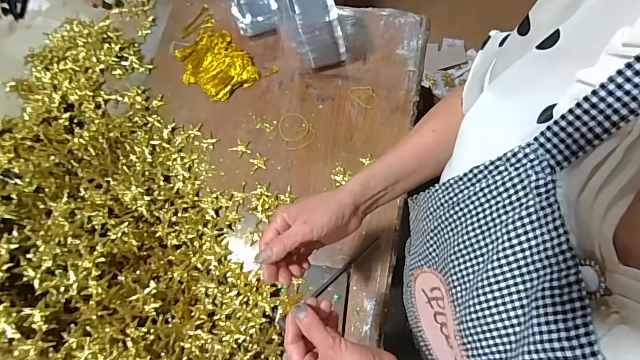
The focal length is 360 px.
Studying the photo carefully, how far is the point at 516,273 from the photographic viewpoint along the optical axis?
0.205 meters

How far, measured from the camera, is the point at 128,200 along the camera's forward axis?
1.983ft

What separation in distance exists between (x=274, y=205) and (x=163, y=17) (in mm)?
474

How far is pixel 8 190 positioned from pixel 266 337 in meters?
0.426

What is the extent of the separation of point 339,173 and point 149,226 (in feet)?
1.038

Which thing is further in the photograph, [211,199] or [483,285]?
[211,199]

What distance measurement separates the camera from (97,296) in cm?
50.4

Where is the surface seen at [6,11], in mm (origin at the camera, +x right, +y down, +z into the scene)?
(-651, -351, 828)

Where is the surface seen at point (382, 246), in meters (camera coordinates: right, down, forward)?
(0.103, 0.109, 0.589)

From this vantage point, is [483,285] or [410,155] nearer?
[483,285]

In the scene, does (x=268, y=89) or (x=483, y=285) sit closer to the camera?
(x=483, y=285)

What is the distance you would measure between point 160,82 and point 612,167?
0.747m

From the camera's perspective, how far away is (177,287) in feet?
1.856

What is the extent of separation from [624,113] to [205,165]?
0.612 m

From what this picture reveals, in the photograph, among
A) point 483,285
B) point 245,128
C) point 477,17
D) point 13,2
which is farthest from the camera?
point 477,17

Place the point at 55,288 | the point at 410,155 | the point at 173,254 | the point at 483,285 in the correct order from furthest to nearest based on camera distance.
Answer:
the point at 173,254 → the point at 55,288 → the point at 410,155 → the point at 483,285

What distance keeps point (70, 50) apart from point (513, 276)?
2.896ft

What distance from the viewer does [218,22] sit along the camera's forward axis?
2.507ft

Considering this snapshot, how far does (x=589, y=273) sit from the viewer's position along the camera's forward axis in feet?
0.568

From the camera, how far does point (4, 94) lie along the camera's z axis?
778 mm

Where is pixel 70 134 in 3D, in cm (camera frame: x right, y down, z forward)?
(-43.7, -8.0, 68.2)

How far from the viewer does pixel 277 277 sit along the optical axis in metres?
0.380

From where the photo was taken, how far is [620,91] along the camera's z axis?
0.172 meters
